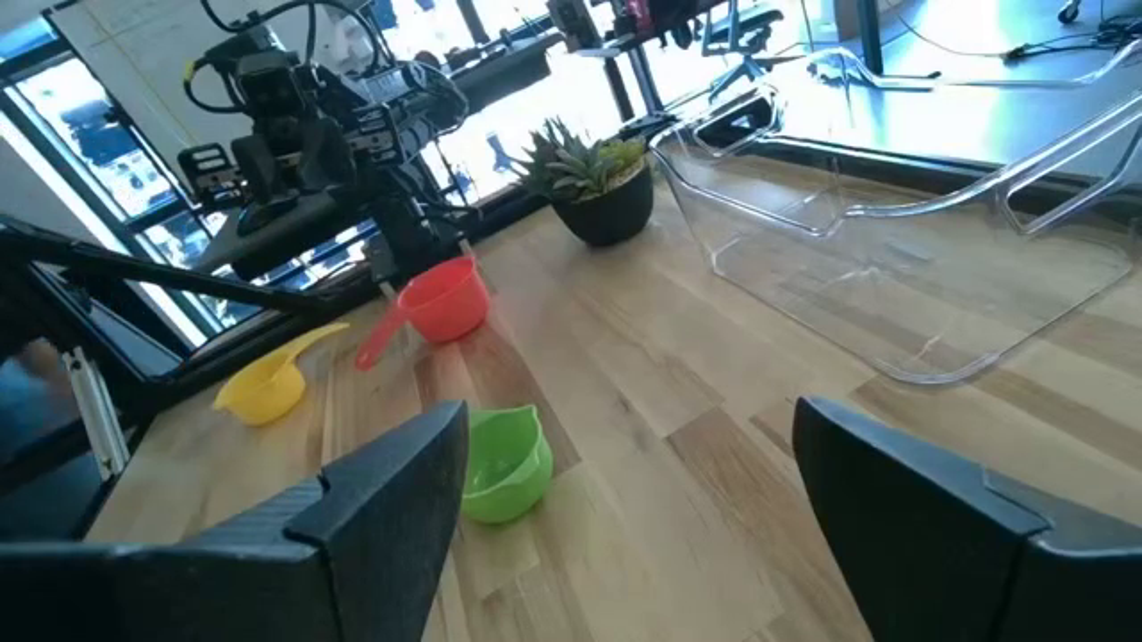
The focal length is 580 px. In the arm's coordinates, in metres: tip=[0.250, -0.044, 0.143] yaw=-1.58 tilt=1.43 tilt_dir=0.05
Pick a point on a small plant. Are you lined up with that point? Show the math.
Small plant: pixel (573, 170)
Where the gripper would land if lowered vertically: below the picture
Offset right in the picture ≈ -0.043 m
Offset up in the picture ≈ 0.440 m
Picture right, in the arm's axes = (cos(yaw), sin(yaw)) = (cos(-1.58), sin(-1.58)) = (-0.009, -1.000)
Picture up, in the arm's axes = (-sin(yaw), cos(yaw)) = (1.000, -0.009)
Move = offset right × picture right + offset up × picture up = -0.043 × (-0.009, -1.000) + 0.440 × (1.000, -0.009) = (0.440, 0.039) m
Goal = tip + move = (0.250, -0.044) + (0.440, 0.039) = (0.690, -0.005) m
Length of the move = √(0.440² + 0.039²) = 0.442 m
Lined up (within 0.02 m)? 0.442 ≥ 0.02, so no
